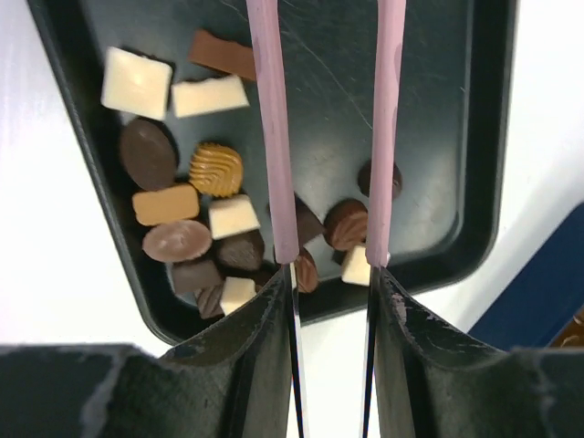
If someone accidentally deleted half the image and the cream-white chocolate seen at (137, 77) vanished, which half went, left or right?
left

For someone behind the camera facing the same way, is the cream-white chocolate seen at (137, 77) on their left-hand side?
yes

